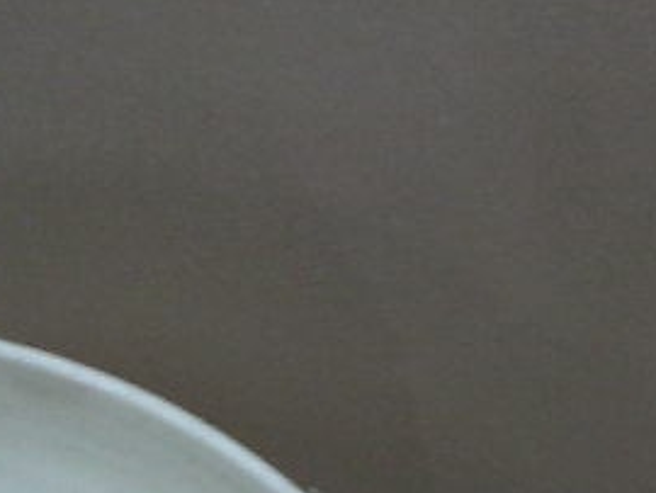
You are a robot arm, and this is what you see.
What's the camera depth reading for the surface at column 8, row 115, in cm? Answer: 17.1
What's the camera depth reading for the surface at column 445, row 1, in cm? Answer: 16.7
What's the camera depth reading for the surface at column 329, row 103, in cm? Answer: 16.9
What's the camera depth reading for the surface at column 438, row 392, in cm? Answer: 17.4
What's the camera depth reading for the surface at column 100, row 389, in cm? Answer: 15.7
